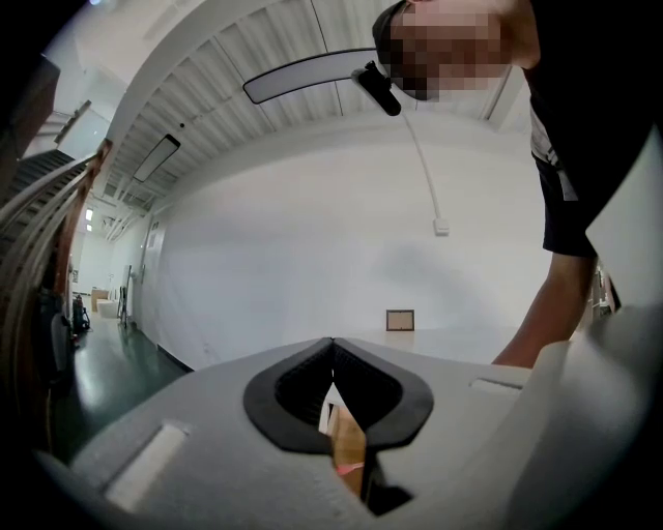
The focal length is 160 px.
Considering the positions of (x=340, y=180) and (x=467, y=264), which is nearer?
(x=467, y=264)

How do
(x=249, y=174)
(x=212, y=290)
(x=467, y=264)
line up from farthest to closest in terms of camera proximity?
(x=249, y=174), (x=212, y=290), (x=467, y=264)

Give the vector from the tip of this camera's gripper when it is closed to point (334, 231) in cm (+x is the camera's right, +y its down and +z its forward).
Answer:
(0.6, -26.4, 92.2)

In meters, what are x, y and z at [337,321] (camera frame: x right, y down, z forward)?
(0.031, 0.361, 0.916)

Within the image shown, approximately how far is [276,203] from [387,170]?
0.917 m

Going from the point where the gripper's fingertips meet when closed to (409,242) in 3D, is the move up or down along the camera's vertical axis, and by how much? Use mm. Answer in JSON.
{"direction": "up", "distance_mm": 177}

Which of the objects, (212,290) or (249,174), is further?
(249,174)

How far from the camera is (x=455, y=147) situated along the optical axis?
3.102ft

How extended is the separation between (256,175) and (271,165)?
0.186 metres

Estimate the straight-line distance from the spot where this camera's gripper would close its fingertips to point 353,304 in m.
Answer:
0.839

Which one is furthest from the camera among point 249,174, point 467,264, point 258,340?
point 249,174

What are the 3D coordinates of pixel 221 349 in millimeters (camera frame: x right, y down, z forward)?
(-951, 748, 1068)

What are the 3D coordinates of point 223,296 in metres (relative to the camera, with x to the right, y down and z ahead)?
(-0.923, 0.290, 1.151)

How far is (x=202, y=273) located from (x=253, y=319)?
77.8cm

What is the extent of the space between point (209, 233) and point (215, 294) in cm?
64.2

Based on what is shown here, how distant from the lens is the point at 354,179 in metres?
1.076

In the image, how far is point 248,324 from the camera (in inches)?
41.32

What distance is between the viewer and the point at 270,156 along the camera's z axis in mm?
1343

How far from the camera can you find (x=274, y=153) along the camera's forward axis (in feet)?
4.407

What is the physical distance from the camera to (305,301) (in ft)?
3.234

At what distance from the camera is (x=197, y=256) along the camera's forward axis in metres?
1.329

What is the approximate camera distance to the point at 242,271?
1144 mm

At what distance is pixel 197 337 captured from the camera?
115.5 cm

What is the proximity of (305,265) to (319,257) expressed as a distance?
11.4 centimetres

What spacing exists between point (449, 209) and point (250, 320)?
1628 millimetres

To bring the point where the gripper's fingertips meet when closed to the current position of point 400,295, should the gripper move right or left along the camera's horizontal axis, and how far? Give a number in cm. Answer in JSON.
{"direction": "right", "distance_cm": 39.4}
